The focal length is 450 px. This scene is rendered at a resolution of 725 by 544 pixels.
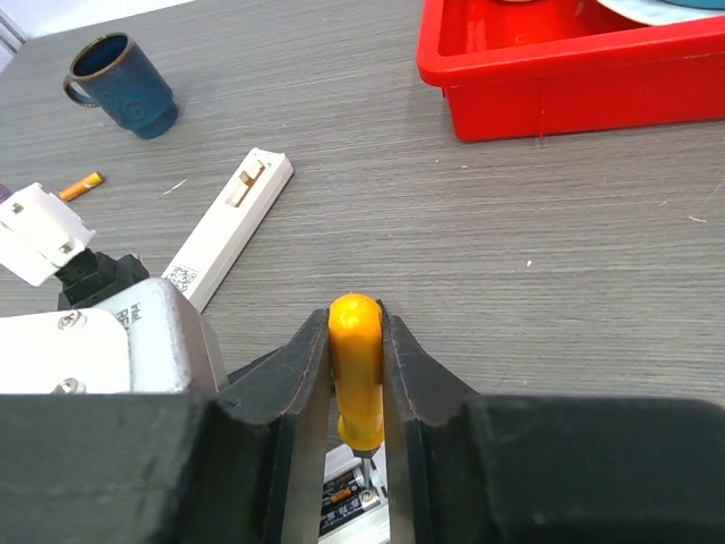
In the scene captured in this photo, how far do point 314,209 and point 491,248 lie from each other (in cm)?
13.5

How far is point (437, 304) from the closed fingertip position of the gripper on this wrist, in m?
0.130

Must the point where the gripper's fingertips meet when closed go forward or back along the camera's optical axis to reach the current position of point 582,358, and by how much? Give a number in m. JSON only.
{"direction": "forward", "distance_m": 0.082}

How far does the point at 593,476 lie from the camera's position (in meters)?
0.030

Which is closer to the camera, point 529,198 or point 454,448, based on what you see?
point 454,448

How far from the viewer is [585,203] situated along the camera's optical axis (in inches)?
10.87

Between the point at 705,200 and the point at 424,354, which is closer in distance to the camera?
the point at 424,354

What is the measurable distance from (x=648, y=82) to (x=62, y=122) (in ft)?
1.930

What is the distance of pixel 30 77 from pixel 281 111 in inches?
17.87

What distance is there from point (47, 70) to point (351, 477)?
694 millimetres

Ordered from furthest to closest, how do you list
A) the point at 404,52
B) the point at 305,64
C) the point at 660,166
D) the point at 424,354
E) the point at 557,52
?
the point at 305,64
the point at 404,52
the point at 660,166
the point at 557,52
the point at 424,354

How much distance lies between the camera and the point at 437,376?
91 millimetres

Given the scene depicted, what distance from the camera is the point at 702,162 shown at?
267 mm

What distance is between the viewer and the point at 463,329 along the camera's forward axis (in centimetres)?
25.8

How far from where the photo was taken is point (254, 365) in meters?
0.272

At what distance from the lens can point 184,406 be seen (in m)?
0.034

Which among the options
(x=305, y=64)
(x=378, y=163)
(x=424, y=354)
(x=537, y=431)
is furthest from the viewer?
(x=305, y=64)

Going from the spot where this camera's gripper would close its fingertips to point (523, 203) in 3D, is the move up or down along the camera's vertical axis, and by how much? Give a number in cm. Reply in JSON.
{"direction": "up", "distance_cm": 6.2}

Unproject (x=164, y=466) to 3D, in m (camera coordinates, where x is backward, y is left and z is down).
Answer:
(-0.031, 0.014, 0.014)

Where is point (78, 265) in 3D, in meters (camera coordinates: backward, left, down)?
(-0.108, 0.070, -0.001)

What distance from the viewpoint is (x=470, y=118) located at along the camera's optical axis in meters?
0.300

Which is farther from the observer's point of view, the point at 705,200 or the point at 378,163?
the point at 378,163

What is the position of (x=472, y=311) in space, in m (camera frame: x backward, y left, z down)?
(-0.262, -0.064, 0.023)

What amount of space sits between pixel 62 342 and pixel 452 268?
0.729 ft

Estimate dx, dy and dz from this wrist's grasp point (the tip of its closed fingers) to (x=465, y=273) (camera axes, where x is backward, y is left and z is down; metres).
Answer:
(-0.126, -0.065, -0.017)

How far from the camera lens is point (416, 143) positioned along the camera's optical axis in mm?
342

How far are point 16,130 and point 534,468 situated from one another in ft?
2.299
